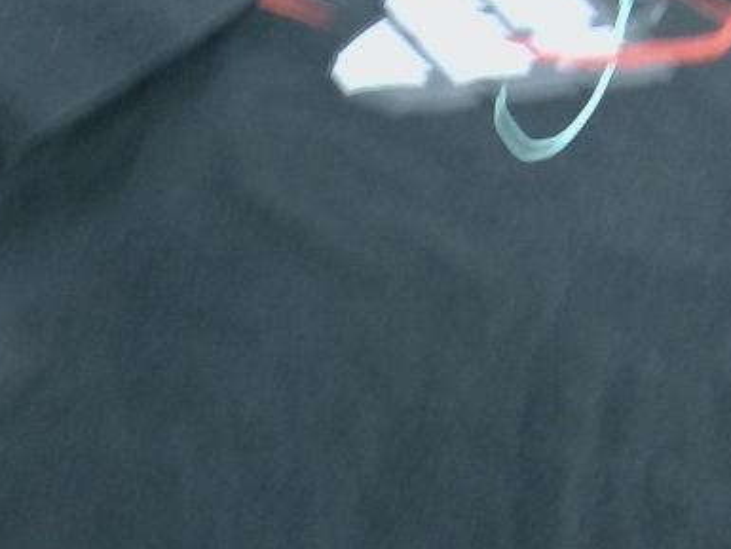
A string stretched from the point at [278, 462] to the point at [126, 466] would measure 5.1 cm.
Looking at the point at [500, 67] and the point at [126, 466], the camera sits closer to the point at [126, 466].
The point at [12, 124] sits 31.5 cm from the camera.
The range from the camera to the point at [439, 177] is 36.9 cm.
